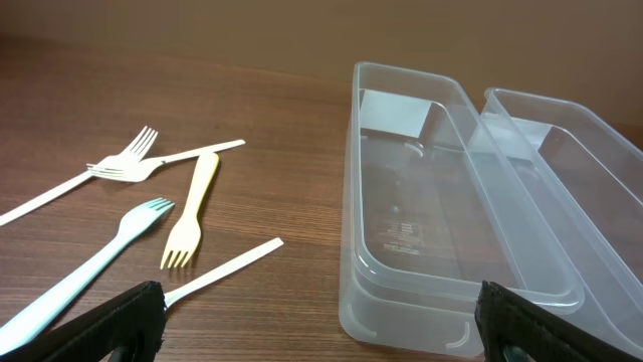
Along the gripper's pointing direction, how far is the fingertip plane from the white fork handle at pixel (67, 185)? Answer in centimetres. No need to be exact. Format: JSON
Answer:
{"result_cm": 21}
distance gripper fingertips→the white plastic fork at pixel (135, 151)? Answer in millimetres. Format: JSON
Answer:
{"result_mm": 340}
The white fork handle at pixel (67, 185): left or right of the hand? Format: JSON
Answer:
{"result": "left"}
